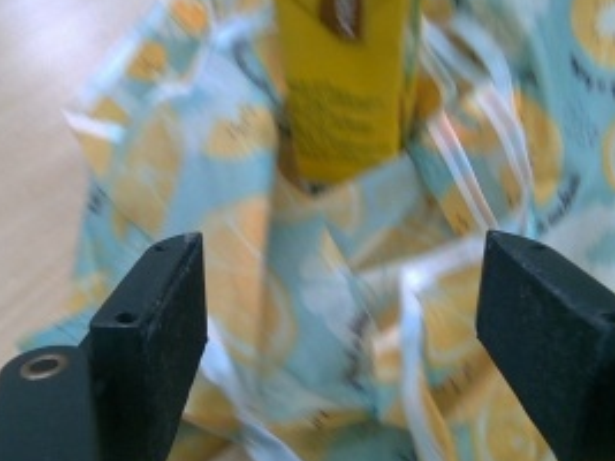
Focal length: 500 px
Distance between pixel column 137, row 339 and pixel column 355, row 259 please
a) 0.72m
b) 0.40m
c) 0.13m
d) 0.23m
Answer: c)
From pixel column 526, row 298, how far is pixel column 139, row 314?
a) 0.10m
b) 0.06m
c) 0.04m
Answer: b)
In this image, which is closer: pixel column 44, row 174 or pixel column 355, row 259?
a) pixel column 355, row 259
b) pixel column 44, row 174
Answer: a)
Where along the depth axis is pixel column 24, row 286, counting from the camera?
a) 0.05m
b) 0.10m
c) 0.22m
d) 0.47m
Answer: c)
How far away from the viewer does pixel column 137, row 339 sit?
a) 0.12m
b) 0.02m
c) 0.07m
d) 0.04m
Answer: c)
